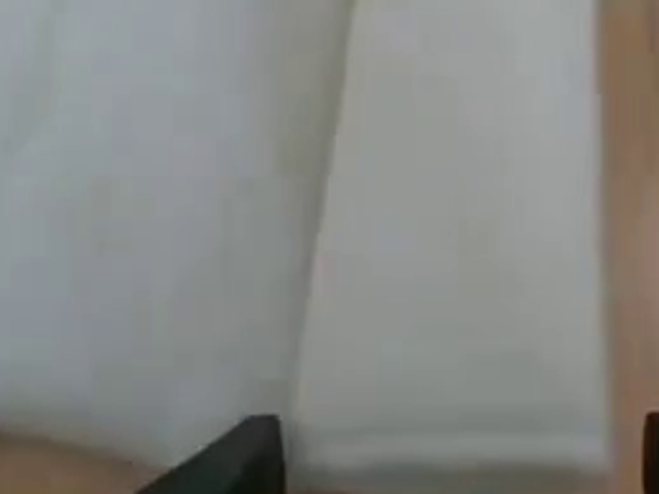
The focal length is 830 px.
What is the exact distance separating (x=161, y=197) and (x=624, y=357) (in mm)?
96

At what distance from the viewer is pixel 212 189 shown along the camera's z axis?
13.6 cm

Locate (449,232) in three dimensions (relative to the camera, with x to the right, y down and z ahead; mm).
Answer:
(18, -2, 122)

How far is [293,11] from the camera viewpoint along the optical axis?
15.4 cm

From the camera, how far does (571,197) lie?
125 mm

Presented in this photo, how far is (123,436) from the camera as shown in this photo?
11.7 cm

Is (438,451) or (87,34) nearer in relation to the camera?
(438,451)

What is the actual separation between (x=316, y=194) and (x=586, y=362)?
0.054 metres

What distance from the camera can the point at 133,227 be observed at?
0.420 ft

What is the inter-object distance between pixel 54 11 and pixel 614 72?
0.395ft

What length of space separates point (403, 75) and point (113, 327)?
60 millimetres

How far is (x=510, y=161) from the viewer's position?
126 mm

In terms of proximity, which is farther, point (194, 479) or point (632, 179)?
point (632, 179)

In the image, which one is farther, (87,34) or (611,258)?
(611,258)

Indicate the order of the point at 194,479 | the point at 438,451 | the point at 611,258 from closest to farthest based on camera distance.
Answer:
the point at 194,479, the point at 438,451, the point at 611,258

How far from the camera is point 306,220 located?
14.1 centimetres

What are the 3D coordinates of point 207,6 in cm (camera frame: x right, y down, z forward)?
(-2.1, -4.1, 14.7)

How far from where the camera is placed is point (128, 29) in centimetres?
13.9

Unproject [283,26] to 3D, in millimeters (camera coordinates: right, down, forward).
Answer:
(-8, -39, 152)

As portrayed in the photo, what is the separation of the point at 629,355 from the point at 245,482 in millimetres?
105

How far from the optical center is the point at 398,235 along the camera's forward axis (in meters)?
0.124

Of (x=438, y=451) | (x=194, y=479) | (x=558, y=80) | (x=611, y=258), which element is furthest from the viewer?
(x=611, y=258)
